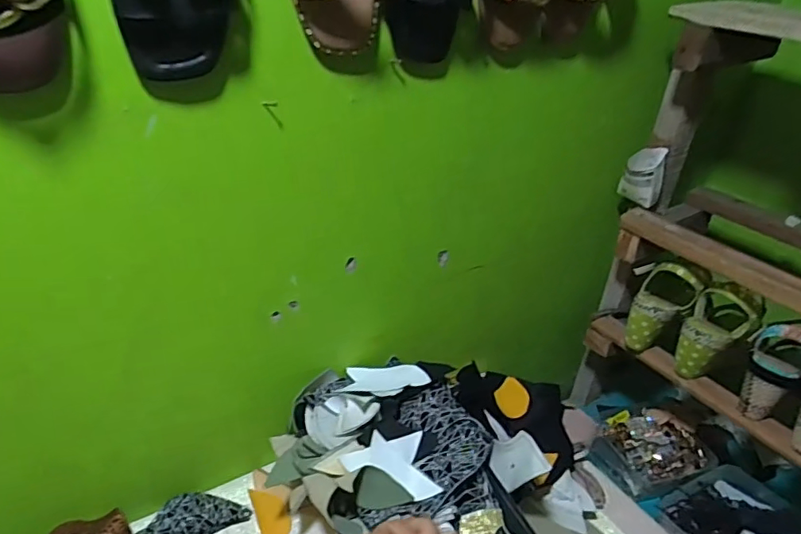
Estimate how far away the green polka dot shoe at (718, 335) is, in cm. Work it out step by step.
Edges: (675, 371), (762, 298)
Real size across the view: about 16.7 cm
Apparent size = sqrt((762 - 675)^2 + (371 - 298)^2) = 114 px
Focal length: about 540 px
Distance = focal length * real size / apparent size = 540 * 16.7 / 114 = 79.1 cm
